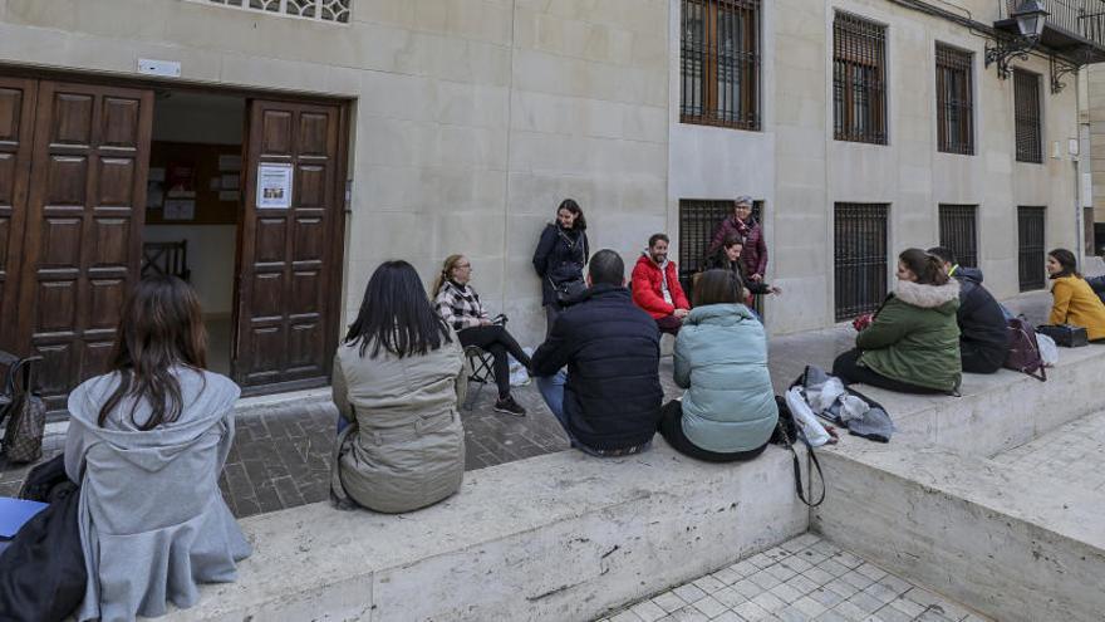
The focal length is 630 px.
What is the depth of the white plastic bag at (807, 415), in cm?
405.9
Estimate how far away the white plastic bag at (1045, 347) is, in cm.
630.5
